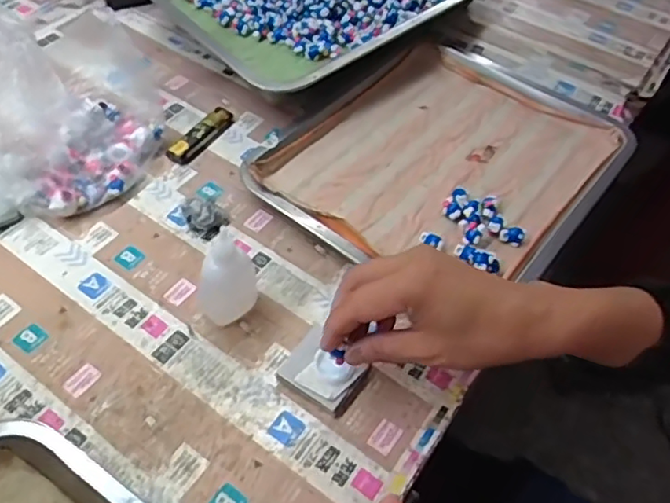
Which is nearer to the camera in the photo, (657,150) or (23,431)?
(23,431)

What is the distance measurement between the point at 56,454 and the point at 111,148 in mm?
276

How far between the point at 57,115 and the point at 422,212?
0.33 metres

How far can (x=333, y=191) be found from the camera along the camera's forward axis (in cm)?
53.6

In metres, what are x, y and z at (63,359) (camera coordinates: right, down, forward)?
(-0.192, 0.076, 0.419)

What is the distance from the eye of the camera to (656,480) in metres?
1.06

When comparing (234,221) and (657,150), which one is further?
(657,150)

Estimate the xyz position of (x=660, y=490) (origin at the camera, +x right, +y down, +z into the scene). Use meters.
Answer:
(0.558, 0.410, 1.055)

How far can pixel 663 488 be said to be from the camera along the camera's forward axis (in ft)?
3.46

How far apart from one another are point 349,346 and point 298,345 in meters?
0.06

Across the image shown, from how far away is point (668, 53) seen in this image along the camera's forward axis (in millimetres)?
659

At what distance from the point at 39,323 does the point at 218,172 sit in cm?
20.2

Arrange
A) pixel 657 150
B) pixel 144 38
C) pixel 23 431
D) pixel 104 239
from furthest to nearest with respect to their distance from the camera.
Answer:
pixel 657 150
pixel 144 38
pixel 104 239
pixel 23 431

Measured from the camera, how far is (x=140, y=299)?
0.46 metres

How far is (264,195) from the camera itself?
0.51m

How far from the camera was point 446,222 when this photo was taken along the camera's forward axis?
0.52 m

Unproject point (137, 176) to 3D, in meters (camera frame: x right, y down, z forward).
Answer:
(-0.175, -0.066, 0.526)

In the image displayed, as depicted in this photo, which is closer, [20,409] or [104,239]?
[20,409]

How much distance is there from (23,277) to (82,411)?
0.13m

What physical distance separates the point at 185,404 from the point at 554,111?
44.6 cm

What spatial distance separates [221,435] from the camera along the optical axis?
0.40 meters

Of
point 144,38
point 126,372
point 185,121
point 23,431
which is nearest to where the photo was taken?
point 23,431

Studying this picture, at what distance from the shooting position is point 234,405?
1.337 ft
